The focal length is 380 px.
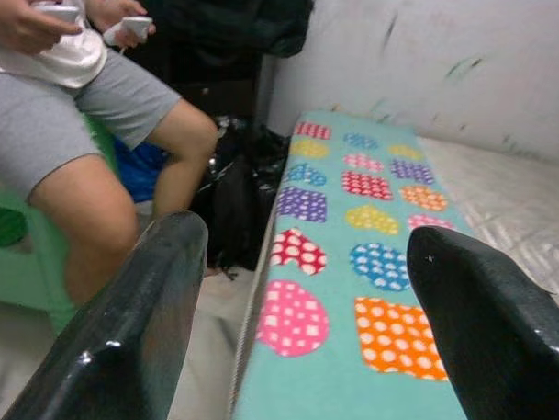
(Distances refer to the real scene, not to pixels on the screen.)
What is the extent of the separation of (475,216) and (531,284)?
960 mm

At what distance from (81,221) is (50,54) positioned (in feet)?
1.050

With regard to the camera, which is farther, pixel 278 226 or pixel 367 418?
pixel 278 226

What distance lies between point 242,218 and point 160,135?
12.45 inches

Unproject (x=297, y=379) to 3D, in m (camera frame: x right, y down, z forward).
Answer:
(0.022, 0.201, 0.438)

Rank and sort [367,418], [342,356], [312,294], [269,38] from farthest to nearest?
[269,38] → [312,294] → [342,356] → [367,418]

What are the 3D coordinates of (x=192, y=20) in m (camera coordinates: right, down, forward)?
(-0.232, -0.503, 0.994)

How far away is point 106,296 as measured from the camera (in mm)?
63

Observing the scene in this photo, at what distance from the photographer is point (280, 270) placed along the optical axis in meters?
0.592

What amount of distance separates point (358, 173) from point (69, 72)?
0.692 m

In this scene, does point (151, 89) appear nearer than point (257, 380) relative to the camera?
No

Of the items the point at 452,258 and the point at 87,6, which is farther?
the point at 87,6

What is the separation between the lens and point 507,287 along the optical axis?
0.215ft

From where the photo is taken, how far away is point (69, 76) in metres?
0.699

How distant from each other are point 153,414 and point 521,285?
71 mm

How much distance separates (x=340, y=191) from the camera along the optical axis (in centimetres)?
87.8

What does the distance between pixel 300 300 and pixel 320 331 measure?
0.059 m

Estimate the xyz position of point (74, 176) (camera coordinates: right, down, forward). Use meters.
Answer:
(-0.311, -0.050, 0.567)

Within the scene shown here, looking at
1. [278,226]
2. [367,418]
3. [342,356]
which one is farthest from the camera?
[278,226]

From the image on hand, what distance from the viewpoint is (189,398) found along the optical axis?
806mm

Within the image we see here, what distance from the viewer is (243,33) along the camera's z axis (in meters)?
0.990

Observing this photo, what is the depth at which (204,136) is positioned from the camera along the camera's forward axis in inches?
35.19

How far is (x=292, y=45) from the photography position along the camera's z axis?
1.052m
